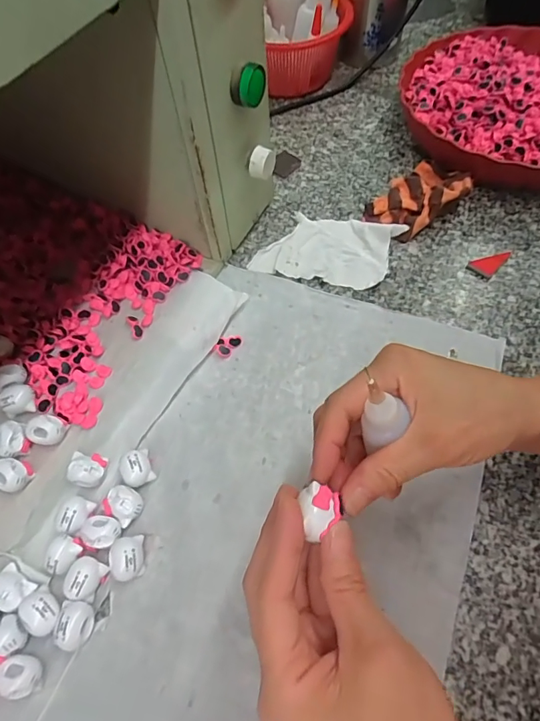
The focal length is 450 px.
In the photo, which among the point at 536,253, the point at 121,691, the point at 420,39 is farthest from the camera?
the point at 420,39

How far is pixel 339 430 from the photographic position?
0.229 metres

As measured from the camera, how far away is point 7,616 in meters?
0.280

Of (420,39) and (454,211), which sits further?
(420,39)

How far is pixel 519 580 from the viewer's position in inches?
11.43

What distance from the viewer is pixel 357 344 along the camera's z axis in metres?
0.382

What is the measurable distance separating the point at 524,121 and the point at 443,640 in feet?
1.516

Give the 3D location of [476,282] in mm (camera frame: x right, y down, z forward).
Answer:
(186, -70, 410)

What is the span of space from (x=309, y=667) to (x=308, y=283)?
30.6 centimetres

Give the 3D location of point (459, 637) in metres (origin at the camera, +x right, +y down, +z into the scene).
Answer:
(0.116, 0.169, 0.277)

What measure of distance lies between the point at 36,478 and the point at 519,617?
33.2 centimetres

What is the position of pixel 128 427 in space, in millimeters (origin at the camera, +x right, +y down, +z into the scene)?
(-108, 51, 347)

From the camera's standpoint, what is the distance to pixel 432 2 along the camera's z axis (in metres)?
0.653

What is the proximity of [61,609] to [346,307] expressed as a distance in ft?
1.002

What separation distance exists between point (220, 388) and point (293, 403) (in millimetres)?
60

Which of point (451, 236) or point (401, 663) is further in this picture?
point (451, 236)

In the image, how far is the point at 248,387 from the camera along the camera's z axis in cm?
36.7

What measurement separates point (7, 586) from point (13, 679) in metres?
0.052

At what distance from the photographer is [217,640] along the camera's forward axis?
281 millimetres

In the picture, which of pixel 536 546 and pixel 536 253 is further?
pixel 536 253

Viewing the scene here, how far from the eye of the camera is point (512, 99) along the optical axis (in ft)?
1.480

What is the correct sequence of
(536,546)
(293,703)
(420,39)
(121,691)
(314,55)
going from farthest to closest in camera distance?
(420,39) > (314,55) > (536,546) > (121,691) > (293,703)

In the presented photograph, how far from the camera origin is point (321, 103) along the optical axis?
55.1 cm
